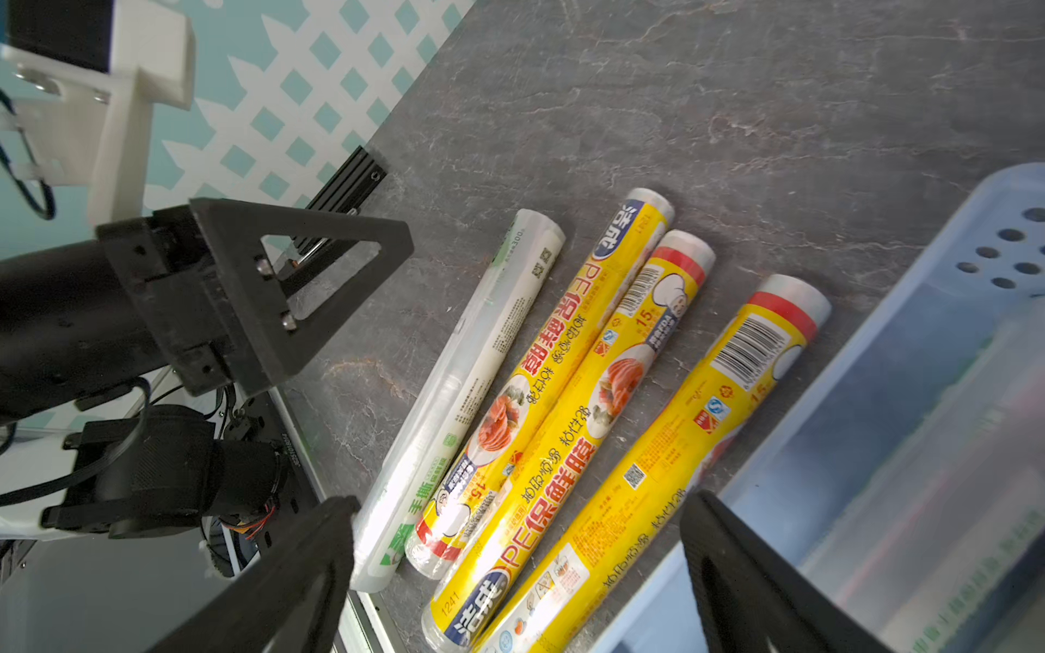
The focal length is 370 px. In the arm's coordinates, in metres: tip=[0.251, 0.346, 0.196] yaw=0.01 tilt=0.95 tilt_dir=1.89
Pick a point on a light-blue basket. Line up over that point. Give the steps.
Light-blue basket: pixel (904, 367)
Spot straight below the gripper: (613, 508)
Gap right in the image ≈ 0.170 m
Gap up in the image ≈ 0.071 m
Image right, in the arm's axes = (cos(yaw), sin(yaw)) = (cos(0.01), sin(0.01)) = (1.000, 0.010)
Image up, in the arm's axes = (-sin(yaw), cos(yaw)) = (-0.010, 1.000)
Move = gap right · image right + gap up · image up = 0.170 · (1.000, 0.010) + 0.071 · (-0.010, 1.000) = (0.169, 0.073) m
New position = tip + move = (0.251, 0.346) + (0.169, 0.073) = (0.420, 0.419) m
Length of the move = √(0.169² + 0.073²) = 0.184 m
Lined up to begin with (within 0.02 m)? 0.184 ≥ 0.02, so no
